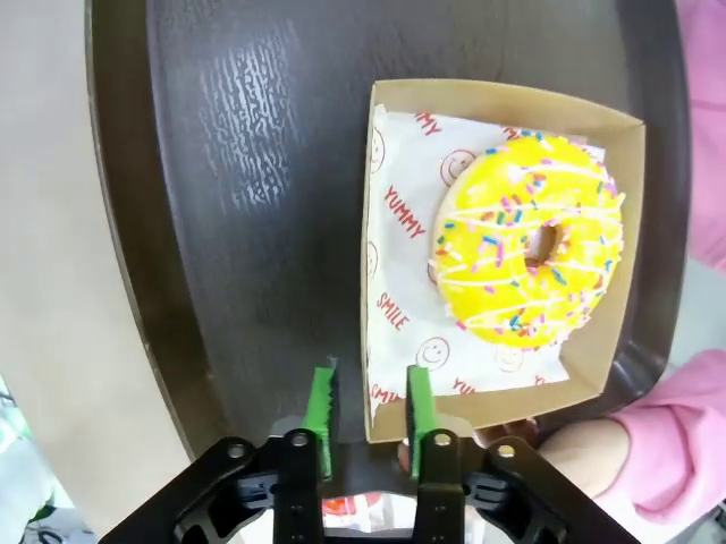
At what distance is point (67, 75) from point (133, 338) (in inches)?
10.62

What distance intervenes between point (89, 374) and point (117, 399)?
0.042 metres

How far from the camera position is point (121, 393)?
1.249ft

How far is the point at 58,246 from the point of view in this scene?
323 mm

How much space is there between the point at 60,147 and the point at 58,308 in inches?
6.42

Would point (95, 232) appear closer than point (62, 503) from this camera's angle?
Yes

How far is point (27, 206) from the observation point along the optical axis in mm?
304

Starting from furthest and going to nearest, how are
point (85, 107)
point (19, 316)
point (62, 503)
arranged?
point (62, 503) → point (19, 316) → point (85, 107)

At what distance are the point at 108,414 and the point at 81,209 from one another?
230mm

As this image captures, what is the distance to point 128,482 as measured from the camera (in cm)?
41.7

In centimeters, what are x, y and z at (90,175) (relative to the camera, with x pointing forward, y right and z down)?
(31.1, -25.3, -9.9)

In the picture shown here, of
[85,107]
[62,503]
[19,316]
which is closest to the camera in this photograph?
[85,107]

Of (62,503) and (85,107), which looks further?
(62,503)

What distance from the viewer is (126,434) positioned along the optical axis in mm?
396

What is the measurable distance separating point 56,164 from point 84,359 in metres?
0.204

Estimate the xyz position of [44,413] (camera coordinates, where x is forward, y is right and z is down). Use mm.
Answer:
(370, -386, 158)

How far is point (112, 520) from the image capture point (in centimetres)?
43.3

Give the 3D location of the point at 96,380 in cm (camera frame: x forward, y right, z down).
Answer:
(37.1, -29.0, 10.7)

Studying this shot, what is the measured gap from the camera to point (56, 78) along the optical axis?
0.898ft

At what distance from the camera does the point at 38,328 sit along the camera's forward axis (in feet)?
1.120

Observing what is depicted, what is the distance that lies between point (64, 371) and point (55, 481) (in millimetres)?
384

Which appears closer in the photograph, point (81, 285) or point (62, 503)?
point (81, 285)

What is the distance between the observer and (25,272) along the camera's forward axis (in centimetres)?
32.2
